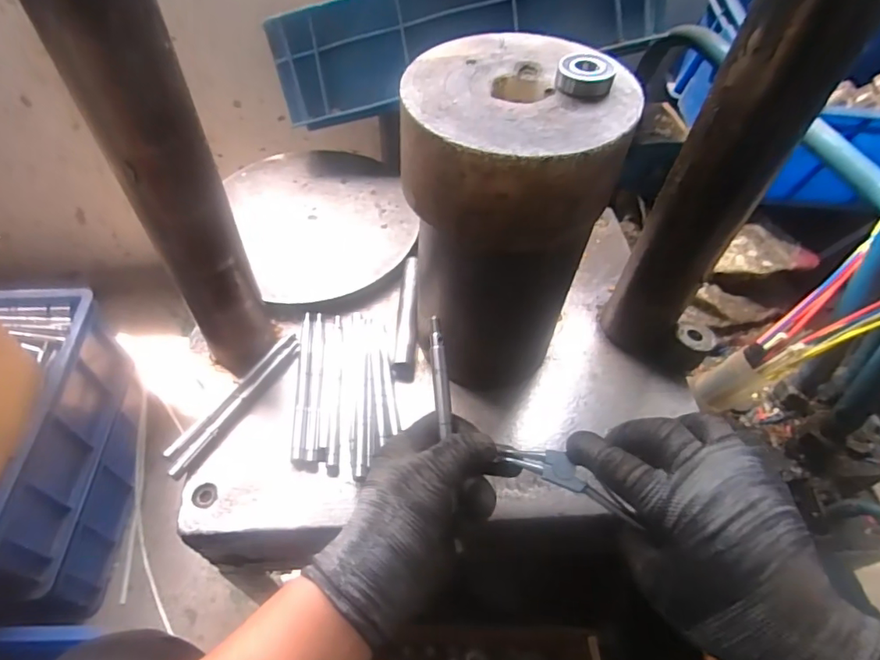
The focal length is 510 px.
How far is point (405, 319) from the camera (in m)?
0.505
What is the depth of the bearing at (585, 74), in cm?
31.1
